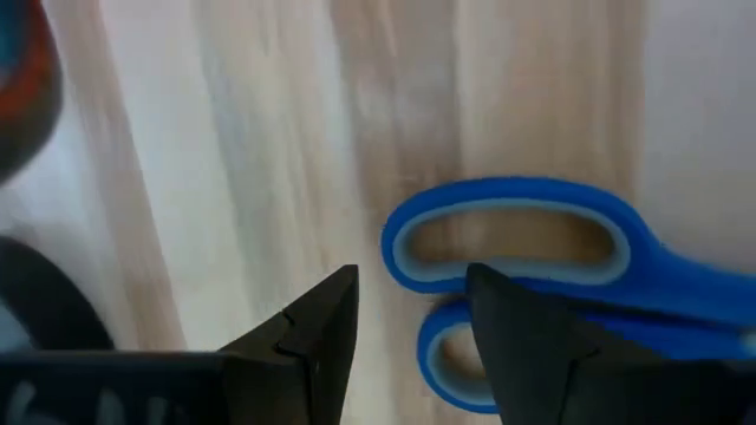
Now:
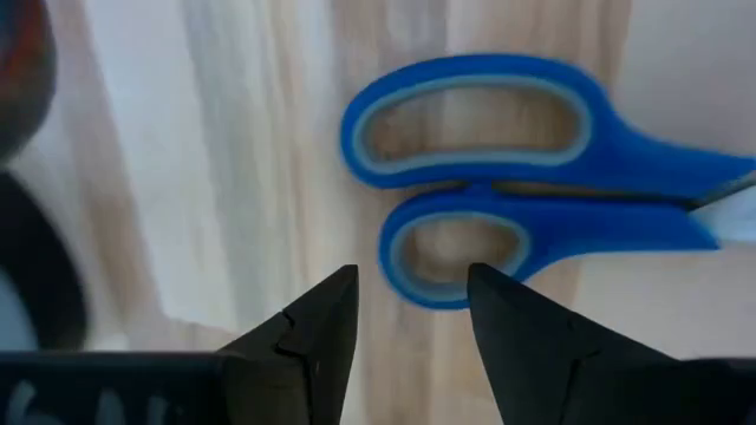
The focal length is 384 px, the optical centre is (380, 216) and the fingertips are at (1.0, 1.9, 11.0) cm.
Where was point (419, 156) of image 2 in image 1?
[457, 271]
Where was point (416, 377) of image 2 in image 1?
out of view
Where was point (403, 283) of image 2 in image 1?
[440, 385]
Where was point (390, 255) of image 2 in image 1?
[428, 358]
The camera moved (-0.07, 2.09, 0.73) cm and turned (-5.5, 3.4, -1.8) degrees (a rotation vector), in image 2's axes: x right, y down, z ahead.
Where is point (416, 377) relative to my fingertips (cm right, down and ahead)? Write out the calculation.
Match in image 1: out of view, so can't triangulate
Estimated depth ≈ 15.2 cm
Right of the camera = (x - centre x) · depth / focal length = (416 - 380) · 15.2 / 384 = 1.4 cm
Down from the camera = (y - centre y) · depth / focal length = (377 - 216) · 15.2 / 384 = 6.4 cm
From the fingertips = (right, down, depth) - fingertips = (1.4, 6.4, 15.2) - (1.0, 1.9, 11.0) = (0.4, 4.5, 4.2) cm
Would the fingertips close on that exact spot? no
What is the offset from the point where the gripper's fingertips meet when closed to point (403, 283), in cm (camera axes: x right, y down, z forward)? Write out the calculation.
Match in image 1: (440, 385)
Lens distortion: small
Without the rotation = (440, 385) rotated by (5.5, -3.4, 1.8) degrees = (411, 343)
Disparity in y = 343 - 283 = 60 px
Pixels from centre = 343 - 216 = 127 px
Depth = (focal length · move down - pixels from centre · move ahead) / disparity = (384 · 2.09 - 127 · 0.73) / 60 = (802.56 - 92.71) / 60 = 709.85 / 60 = 11.8 cm
Right of the camera = (x - centre x) · depth / focal length = (403 - 380) · 11.8 / 384 = 0.7 cm
Down from the camera = (y - centre y) · depth / focal length = (283 - 216) · 11.8 / 384 = 2.1 cm
From the fingertips = (right, down, depth) - fingertips = (0.7, 2.1, 11.8) - (1.0, 1.9, 11.0) = (-0.3, 0.2, 0.8) cm
Would the fingertips close on that exact spot? maybe
